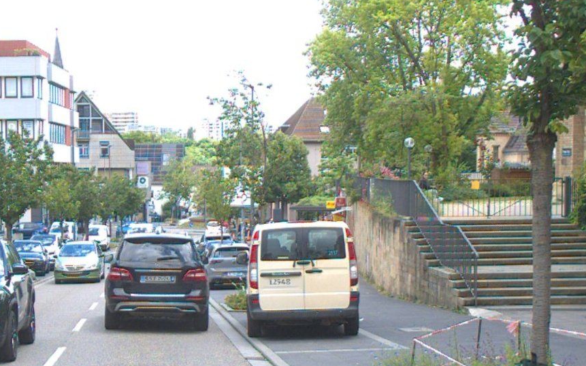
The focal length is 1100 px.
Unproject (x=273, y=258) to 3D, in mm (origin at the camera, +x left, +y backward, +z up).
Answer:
(320, -17980, -1175)

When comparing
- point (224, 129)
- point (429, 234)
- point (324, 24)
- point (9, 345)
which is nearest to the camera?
point (9, 345)

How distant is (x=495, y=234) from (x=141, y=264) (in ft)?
37.3

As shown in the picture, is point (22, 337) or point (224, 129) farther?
point (224, 129)

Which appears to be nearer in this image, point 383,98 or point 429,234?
point 429,234

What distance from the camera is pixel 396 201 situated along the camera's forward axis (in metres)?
31.0

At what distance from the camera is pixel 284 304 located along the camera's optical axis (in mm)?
17931

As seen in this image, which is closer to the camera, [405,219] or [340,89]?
[405,219]

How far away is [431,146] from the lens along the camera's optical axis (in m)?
51.2

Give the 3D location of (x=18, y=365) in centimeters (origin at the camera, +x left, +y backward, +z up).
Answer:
(355, -1386, -225)

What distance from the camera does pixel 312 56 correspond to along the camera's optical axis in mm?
52337

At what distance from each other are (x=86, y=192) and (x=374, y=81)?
83.0ft

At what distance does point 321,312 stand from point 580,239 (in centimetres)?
1056

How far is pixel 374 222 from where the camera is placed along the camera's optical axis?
1466 inches

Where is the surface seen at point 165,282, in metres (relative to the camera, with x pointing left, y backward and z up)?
(2.21, -18.98, -1.65)

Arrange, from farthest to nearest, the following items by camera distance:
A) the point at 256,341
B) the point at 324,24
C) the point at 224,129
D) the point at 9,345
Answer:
the point at 324,24 → the point at 224,129 → the point at 256,341 → the point at 9,345

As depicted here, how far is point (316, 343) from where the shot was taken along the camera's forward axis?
17123 millimetres

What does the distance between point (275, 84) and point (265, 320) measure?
28.6 ft

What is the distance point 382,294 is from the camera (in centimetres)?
2955

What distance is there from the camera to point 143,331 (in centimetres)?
1925

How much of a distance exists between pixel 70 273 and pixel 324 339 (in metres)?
24.8

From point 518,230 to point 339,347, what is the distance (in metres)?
12.1

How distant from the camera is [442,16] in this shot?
4882 cm
